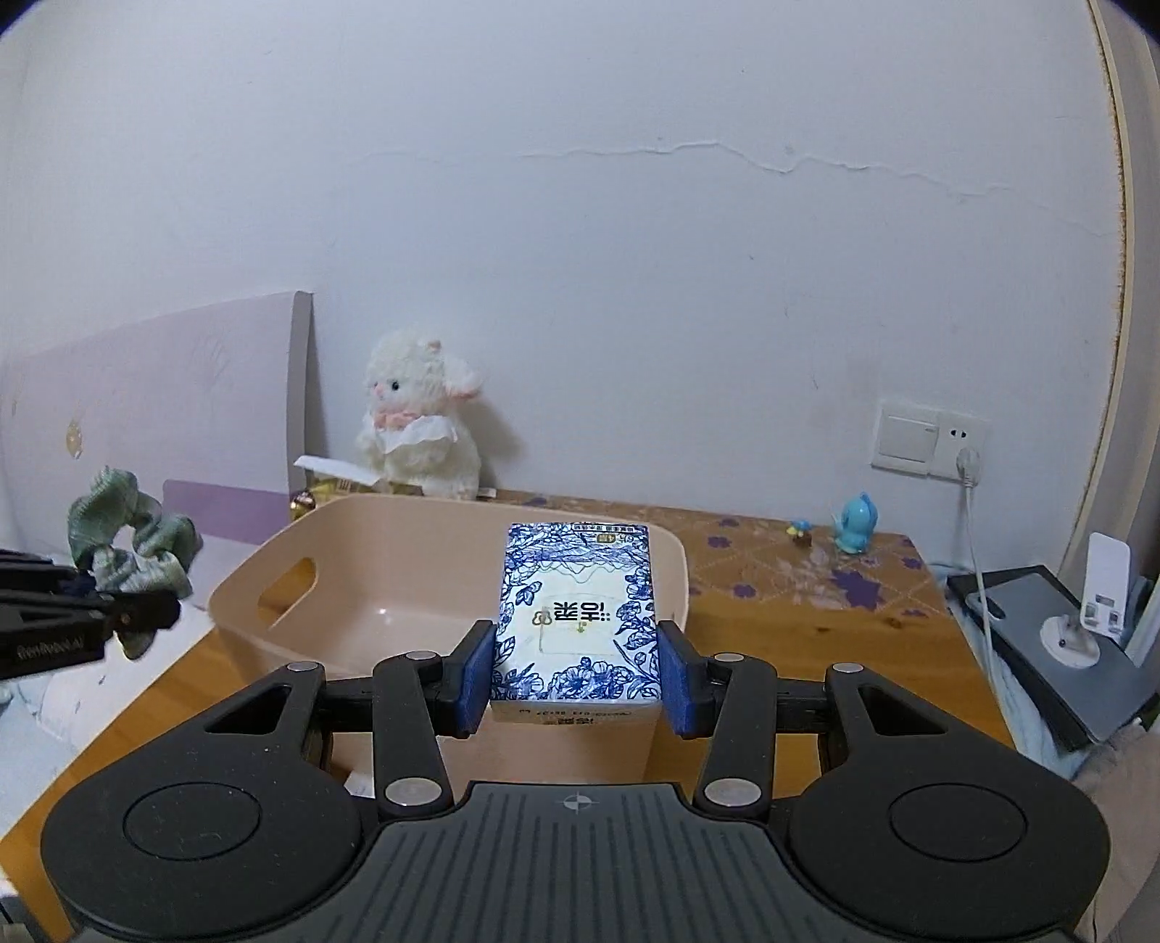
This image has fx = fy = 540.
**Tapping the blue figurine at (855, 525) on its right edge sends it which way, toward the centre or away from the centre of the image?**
toward the centre

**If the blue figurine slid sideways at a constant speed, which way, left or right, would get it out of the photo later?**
left

